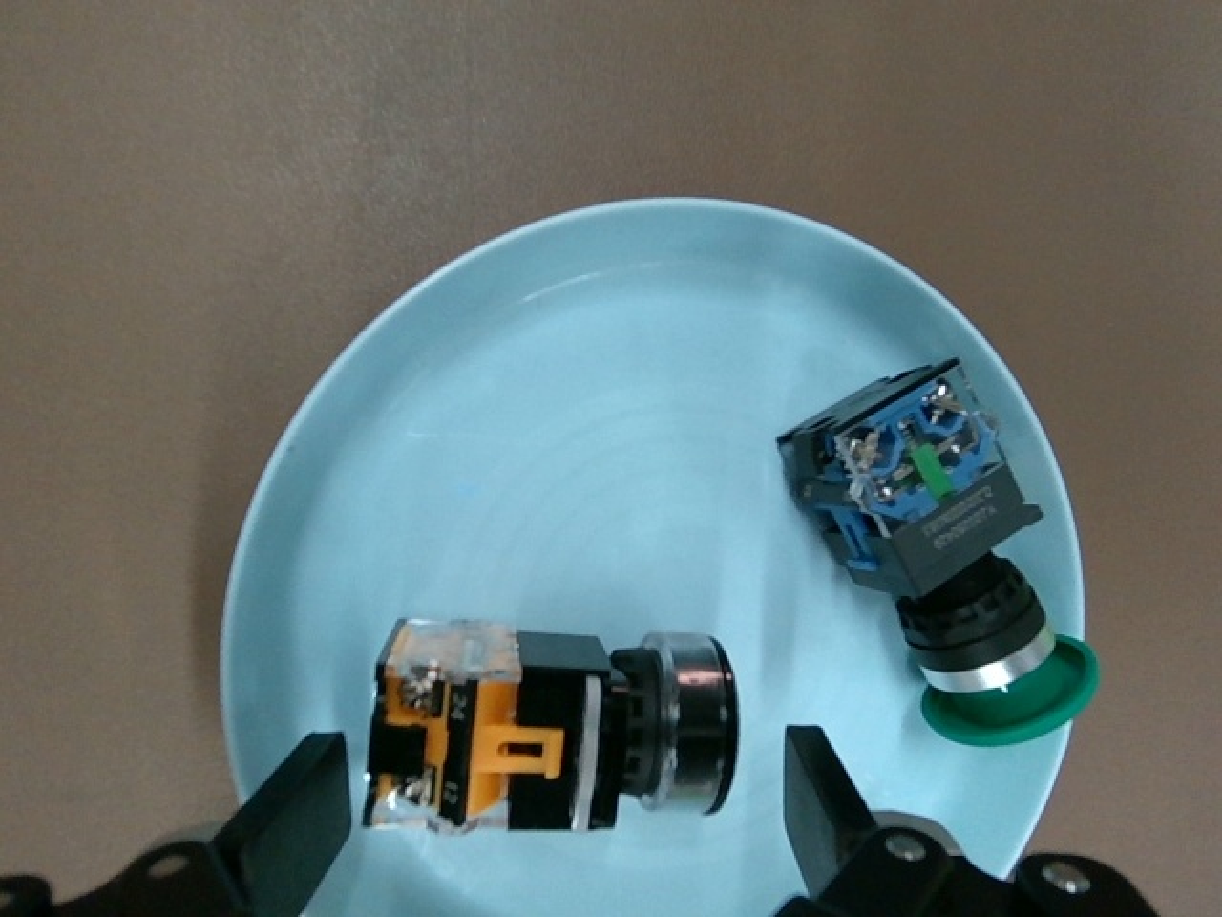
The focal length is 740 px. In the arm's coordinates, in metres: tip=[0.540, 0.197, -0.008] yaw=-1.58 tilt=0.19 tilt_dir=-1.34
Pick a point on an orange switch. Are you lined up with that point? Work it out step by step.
Orange switch: pixel (545, 734)
Where the gripper would land: (570, 746)
Error right in the image ~ -0.008 m
Error up in the image ~ 0.017 m
Image right, in the arm's axes = (cos(yaw), sin(yaw)) = (cos(-1.58), sin(-1.58)) = (-0.009, -1.000)
Image up, in the arm's axes = (-sin(yaw), cos(yaw)) = (1.000, -0.009)
Move = error right * image right + error up * image up = -0.008 * (-0.009, -1.000) + 0.017 * (1.000, -0.009) = (0.017, 0.008) m
Target = tip + move = (0.540, 0.197) + (0.017, 0.008) = (0.557, 0.205) m
Length of the move = sqrt(0.017**2 + 0.008**2) = 0.019 m
Lined up (within 0.02 m)? 0.019 < 0.02, so yes
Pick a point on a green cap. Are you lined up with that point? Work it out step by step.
Green cap: pixel (1012, 703)
Where the gripper would land: (570, 746)
Error right in the image ~ 0.094 m
Error up in the image ~ 0.009 m
Image right, in the arm's axes = (cos(yaw), sin(yaw)) = (cos(-1.58), sin(-1.58)) = (-0.009, -1.000)
Image up, in the arm's axes = (-sin(yaw), cos(yaw)) = (1.000, -0.009)
Move = error right * image right + error up * image up = 0.094 * (-0.009, -1.000) + 0.009 * (1.000, -0.009) = (0.008, -0.094) m
Target = tip + move = (0.540, 0.197) + (0.008, -0.094) = (0.548, 0.103) m
Length of the move = sqrt(0.008**2 + (-0.094)**2) = 0.094 m
Lined up (within 0.02 m)? 0.094 >= 0.02, so no
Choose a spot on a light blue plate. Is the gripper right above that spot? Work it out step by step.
Light blue plate: pixel (571, 419)
Where the gripper would land: (570, 746)
Error right in the image ~ 0.001 m
Error up in the image ~ 0.072 m
Image right, in the arm's axes = (cos(yaw), sin(yaw)) = (cos(-1.58), sin(-1.58)) = (-0.009, -1.000)
Image up, in the arm's axes = (-sin(yaw), cos(yaw)) = (1.000, -0.009)
Move = error right * image right + error up * image up = 0.001 * (-0.009, -1.000) + 0.072 * (1.000, -0.009) = (0.072, -0.002) m
Target = tip + move = (0.540, 0.197) + (0.072, -0.002) = (0.612, 0.195) m
Length of the move = sqrt(0.072**2 + (-0.002)**2) = 0.072 m
Lined up (within 0.02 m)? 0.072 >= 0.02, so no
